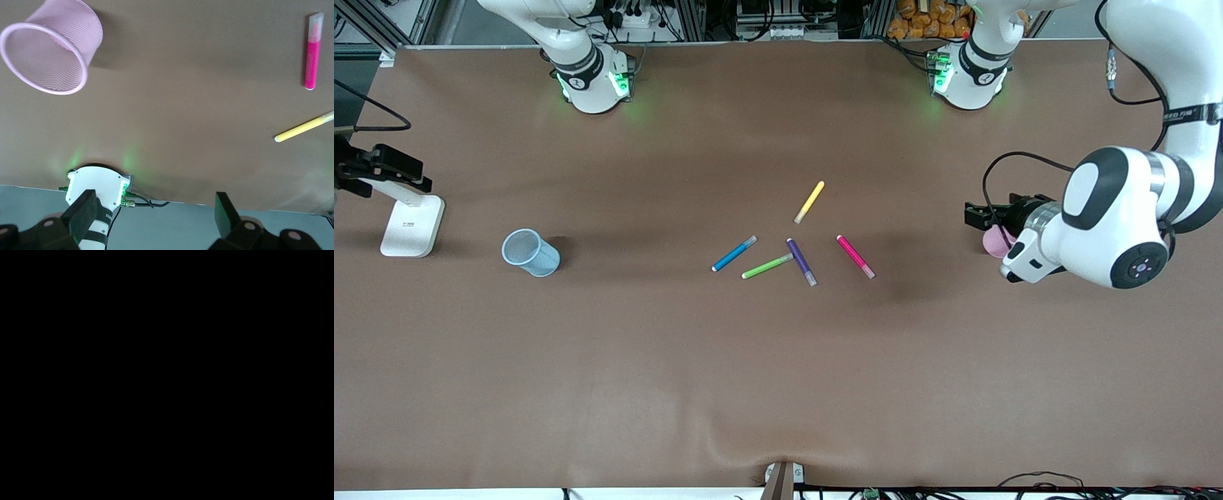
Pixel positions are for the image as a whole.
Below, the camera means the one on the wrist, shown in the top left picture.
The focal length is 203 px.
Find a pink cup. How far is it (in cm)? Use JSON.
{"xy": [53, 47], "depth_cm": 29.4}
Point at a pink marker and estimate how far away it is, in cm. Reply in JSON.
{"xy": [312, 51], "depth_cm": 29.7}
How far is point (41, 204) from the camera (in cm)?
77.4
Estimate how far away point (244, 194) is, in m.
0.735
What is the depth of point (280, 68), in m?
0.332
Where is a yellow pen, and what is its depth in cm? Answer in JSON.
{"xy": [305, 127], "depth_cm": 42.9}
